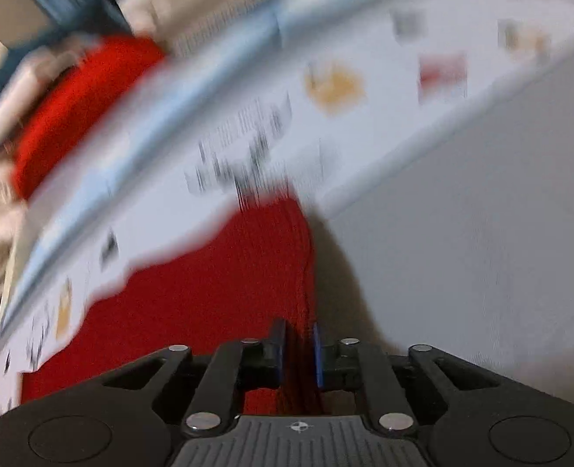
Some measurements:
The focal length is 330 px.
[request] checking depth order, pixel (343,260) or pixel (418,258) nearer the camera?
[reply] pixel (418,258)
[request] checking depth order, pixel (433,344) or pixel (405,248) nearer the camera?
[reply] pixel (433,344)
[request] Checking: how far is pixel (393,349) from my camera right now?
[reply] 205 mm
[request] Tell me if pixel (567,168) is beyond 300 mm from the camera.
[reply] nope
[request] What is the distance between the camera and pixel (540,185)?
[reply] 199 mm
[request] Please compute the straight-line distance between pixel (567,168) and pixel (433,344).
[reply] 183 mm
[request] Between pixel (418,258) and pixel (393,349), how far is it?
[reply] 70 mm
